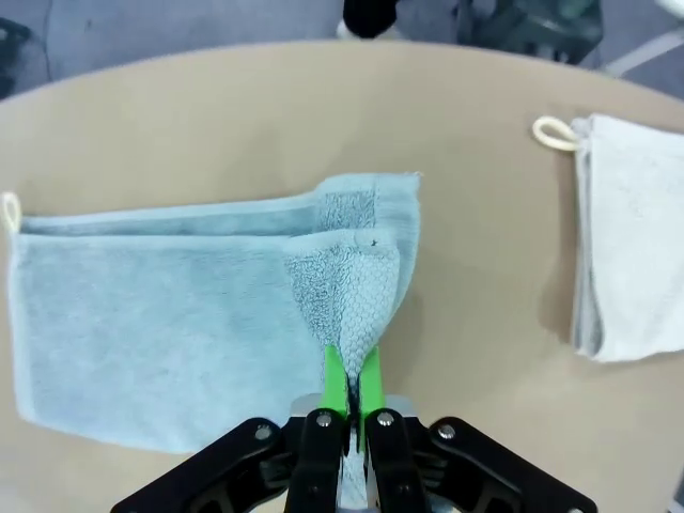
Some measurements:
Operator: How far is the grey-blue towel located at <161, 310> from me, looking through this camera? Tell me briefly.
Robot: 0.240 m or so.
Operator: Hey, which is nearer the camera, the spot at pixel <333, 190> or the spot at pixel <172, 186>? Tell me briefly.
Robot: The spot at pixel <333, 190> is closest.
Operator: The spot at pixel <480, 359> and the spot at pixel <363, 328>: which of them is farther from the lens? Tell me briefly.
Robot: I think the spot at pixel <480, 359>.
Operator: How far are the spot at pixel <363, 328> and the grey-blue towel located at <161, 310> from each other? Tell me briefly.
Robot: Just about 0.172 m.
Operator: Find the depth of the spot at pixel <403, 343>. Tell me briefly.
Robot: 0.247 m.
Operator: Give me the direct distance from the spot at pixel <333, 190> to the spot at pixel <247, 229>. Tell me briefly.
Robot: They're about 0.116 m apart.
